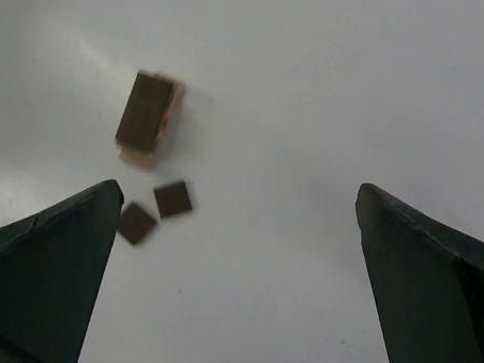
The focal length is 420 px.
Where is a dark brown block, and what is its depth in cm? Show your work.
Position in the image: (173, 200)
Edges: (157, 203), (188, 195)
Size in pixels = sqrt((188 - 157)^2 + (203 - 195)^2) = 32 px
True size: about 3.0 cm
Distance = focal length * true size / size in pixels = 420 * 3.0 / 32 = 39.4 cm
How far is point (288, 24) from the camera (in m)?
0.452
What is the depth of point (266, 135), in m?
0.430
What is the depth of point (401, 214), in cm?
10.9
